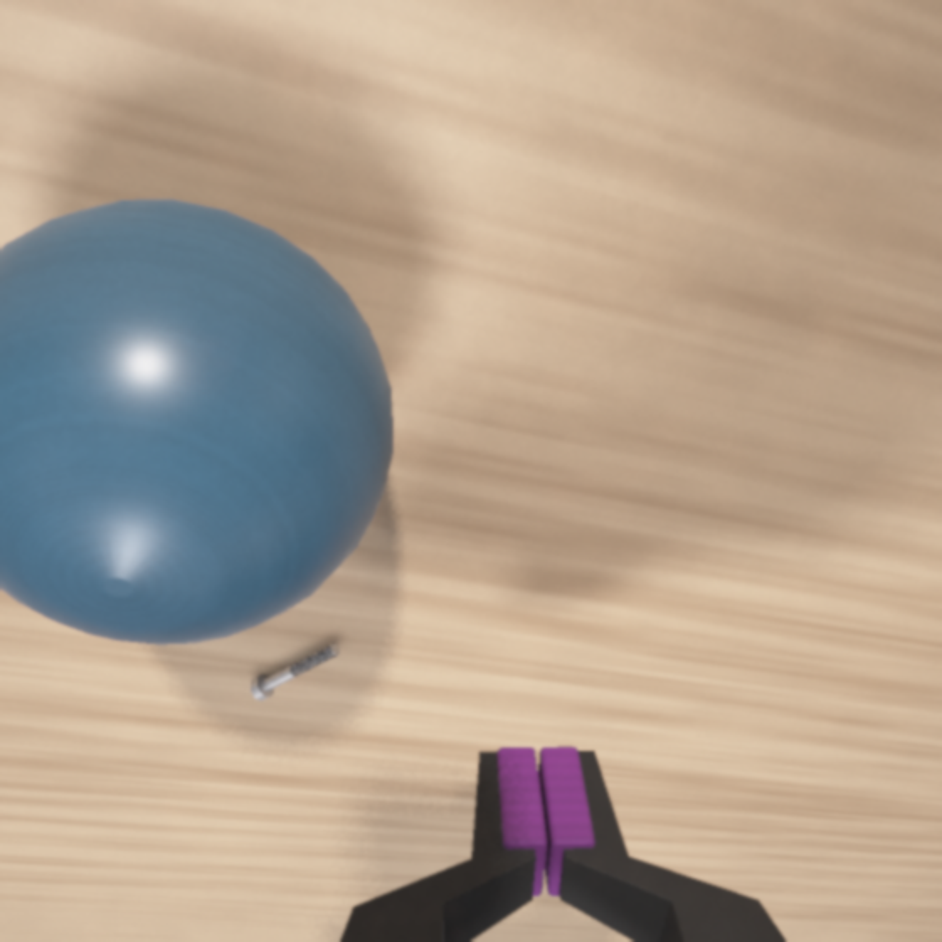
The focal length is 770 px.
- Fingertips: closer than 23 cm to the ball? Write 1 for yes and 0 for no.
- 1
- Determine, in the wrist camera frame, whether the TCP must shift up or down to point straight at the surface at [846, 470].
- Up.
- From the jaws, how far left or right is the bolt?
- Left: 5.3 cm.
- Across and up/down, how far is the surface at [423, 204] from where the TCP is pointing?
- Left: 1.9 cm, then up: 10.0 cm.
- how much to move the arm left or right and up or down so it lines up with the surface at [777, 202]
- Right: 3.5 cm, then up: 9.9 cm.
